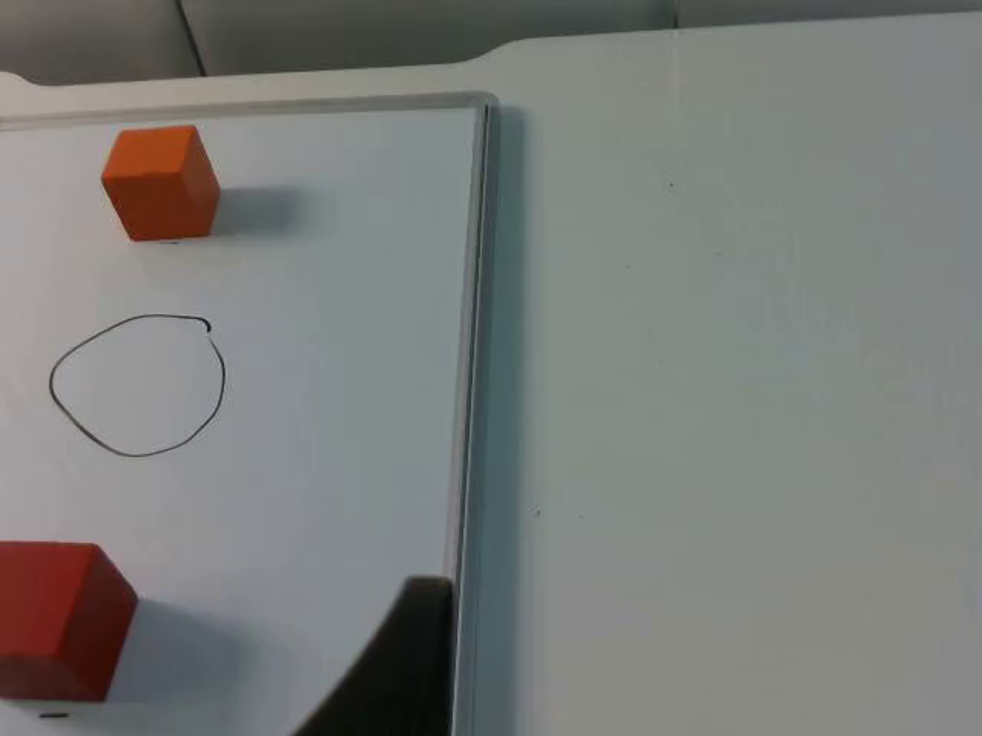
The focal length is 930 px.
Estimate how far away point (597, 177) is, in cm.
60.6
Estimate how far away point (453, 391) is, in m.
0.492
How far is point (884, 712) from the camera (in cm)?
37.1
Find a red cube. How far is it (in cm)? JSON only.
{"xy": [54, 618], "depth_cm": 36.2}
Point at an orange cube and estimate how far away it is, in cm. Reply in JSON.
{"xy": [158, 183], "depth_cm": 55.6}
